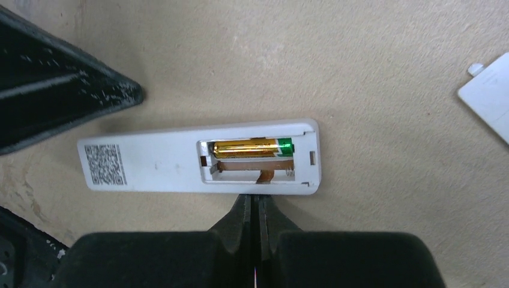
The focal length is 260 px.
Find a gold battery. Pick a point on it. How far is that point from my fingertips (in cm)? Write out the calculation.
Where the fingertips would meet: at (256, 193), depth ~ 14.8 cm
Gold battery: at (259, 147), depth ~ 12.9 cm
Ahead = object depth - fingertip depth = 12.9 - 14.8 = -1.9 cm
Right of the fingertips ~ 0.2 cm
Down from the fingertips ~ -2.6 cm
Total distance = sqrt(ahead**2 + right**2 + down**2) = sqrt((-1.9)**2 + 0.2**2 + (-2.6)**2) = 3.2 cm
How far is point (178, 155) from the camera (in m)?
0.141
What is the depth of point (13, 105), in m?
0.112
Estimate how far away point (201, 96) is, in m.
0.153
